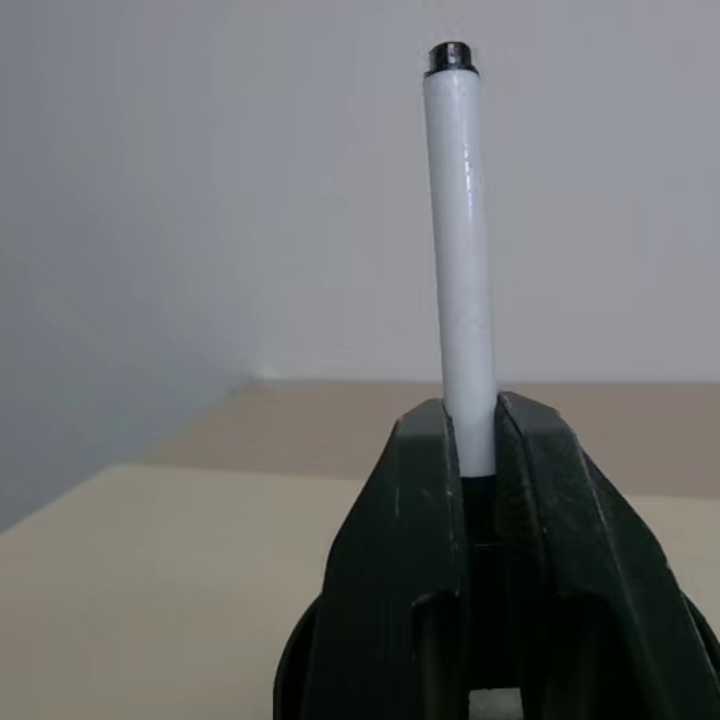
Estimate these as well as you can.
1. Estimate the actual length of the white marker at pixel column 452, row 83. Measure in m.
0.064
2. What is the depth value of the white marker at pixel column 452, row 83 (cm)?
8.6
